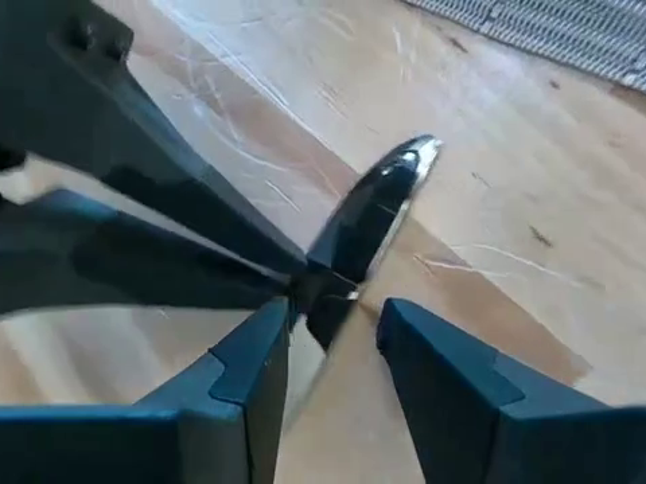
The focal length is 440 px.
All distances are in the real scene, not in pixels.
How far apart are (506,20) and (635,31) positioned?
20 mm

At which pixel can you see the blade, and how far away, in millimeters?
[365,230], 91 millimeters

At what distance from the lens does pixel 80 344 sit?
127 mm

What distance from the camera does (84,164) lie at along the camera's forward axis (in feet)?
0.244

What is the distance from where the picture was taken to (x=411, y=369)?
88 mm

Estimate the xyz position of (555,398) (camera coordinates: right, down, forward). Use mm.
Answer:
(32, 22, 62)

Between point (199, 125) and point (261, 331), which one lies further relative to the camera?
point (199, 125)

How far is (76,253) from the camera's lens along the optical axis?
79 millimetres

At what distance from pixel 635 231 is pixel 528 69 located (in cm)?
3.3

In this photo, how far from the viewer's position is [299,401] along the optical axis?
0.322 ft

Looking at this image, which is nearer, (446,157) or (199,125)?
(446,157)

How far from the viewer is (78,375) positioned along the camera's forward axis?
127 mm

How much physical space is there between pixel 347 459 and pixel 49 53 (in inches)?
3.68

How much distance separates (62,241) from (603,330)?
9.6 cm

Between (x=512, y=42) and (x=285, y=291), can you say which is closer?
(x=512, y=42)

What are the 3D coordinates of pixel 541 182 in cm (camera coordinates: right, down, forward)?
(3.8, -1.0, 7.7)

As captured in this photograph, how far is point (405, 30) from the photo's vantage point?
0.085 m

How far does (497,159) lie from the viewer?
8.0 centimetres
